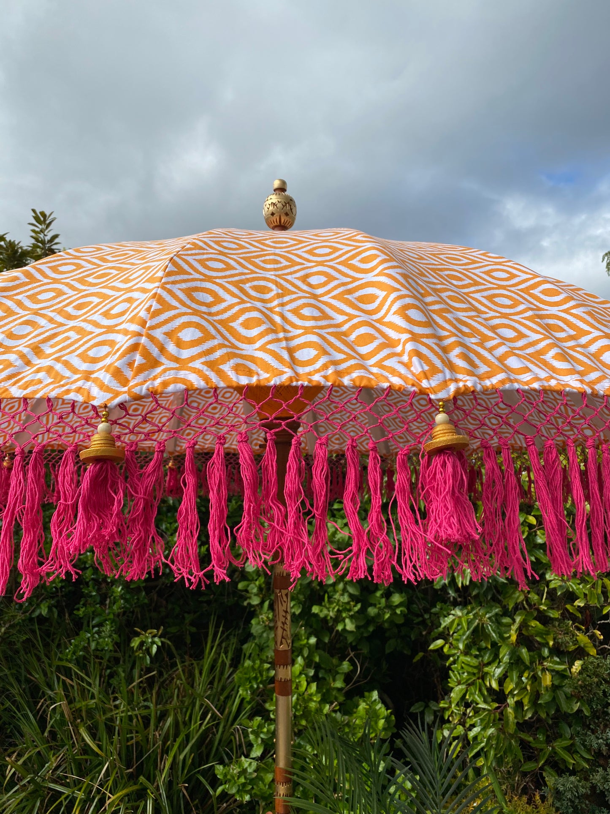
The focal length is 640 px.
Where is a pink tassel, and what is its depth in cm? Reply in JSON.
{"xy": [33, 526], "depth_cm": 83.7}
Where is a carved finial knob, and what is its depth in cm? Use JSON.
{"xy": [102, 444], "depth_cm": 77.7}
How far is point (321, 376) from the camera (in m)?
0.772
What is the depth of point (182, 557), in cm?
83.1
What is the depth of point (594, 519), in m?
0.986
